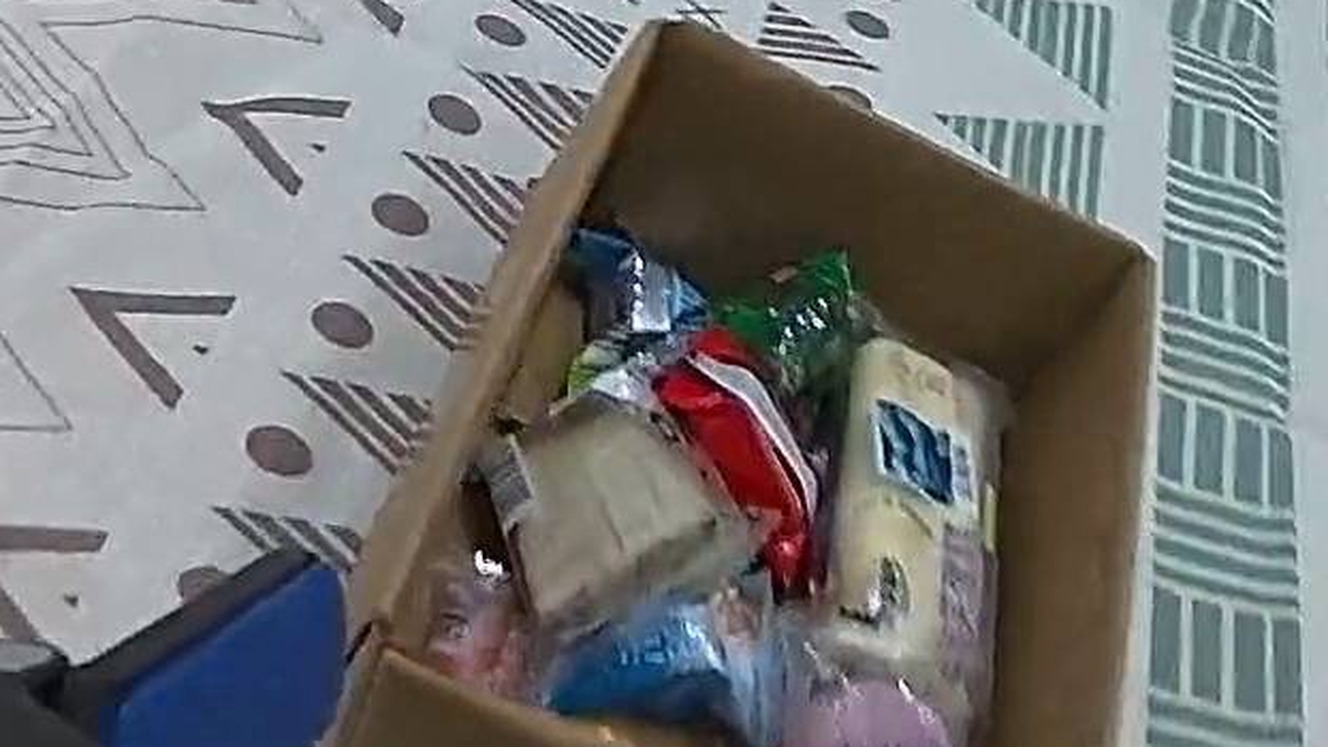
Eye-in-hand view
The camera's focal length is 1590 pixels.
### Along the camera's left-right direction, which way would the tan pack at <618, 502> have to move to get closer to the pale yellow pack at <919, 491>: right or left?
Right.

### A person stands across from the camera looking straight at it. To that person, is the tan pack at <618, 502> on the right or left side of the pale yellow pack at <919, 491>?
Right.

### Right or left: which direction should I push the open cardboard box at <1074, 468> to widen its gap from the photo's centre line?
Right.

